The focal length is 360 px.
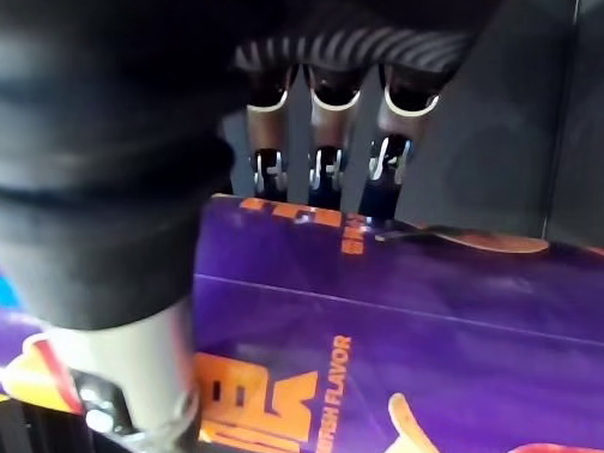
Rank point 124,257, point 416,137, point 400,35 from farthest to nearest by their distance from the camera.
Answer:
point 416,137 > point 400,35 > point 124,257

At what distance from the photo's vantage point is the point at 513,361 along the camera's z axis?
89 millimetres

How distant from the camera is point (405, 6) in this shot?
0.216 feet

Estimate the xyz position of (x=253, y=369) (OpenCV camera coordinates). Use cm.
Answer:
(-1.2, 3.7, 9.0)

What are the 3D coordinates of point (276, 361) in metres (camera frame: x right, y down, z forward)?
(-0.007, 0.035, 0.090)

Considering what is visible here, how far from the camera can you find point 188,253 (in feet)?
0.199

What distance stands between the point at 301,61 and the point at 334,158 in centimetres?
7.4

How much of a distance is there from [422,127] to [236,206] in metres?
0.067

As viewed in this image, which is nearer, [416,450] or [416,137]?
[416,450]

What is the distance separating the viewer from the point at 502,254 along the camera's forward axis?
10.6cm

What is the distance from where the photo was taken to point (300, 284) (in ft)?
0.315

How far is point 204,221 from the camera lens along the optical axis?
0.344 feet

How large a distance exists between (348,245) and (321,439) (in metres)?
0.052

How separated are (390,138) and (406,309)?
0.206 ft

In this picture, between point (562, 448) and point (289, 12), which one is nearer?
point (289, 12)

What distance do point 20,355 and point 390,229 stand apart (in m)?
0.111

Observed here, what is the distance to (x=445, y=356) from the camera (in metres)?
0.090

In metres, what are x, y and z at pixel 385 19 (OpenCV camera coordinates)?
(0.014, -0.036, 0.067)

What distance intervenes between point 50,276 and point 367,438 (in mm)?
81

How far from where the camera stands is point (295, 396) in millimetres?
90

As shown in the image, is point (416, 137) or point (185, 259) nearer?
point (185, 259)

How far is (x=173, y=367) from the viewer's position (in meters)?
0.068

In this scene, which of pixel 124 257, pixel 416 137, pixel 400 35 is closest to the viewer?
pixel 124 257
